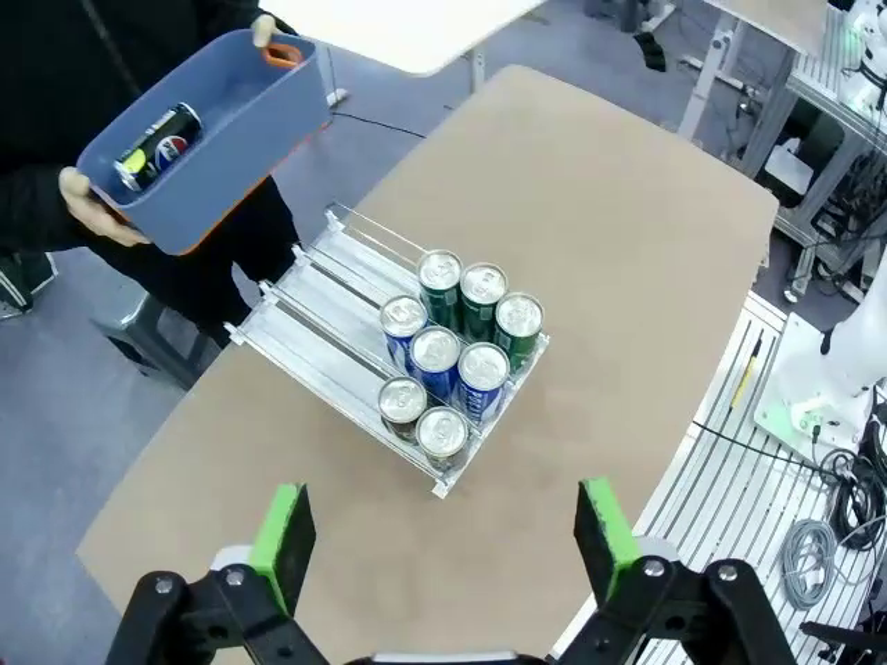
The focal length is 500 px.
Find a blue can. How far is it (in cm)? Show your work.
Location: (435, 347)
Opposite edges: (415, 365), (456, 365)
Size in pixels = 456 − 415 = 41 px
True size ≈ 4.2 cm
Distance from the camera = focal length × true size ÷ size in pixels = 500 × 4.2 ÷ 41 = 51.2 cm
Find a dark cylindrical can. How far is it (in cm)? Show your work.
Location: (519, 311)
Opposite edges: (496, 330), (538, 334)
Size in pixels = √((538 − 496)² + (334 − 330)²) = 42 px
True size ≈ 4.5 cm
Distance from the camera = focal length × true size ÷ size in pixels = 500 × 4.5 ÷ 42 = 53.6 cm
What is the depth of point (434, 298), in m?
0.56
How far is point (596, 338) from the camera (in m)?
0.66
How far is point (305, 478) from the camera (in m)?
0.60
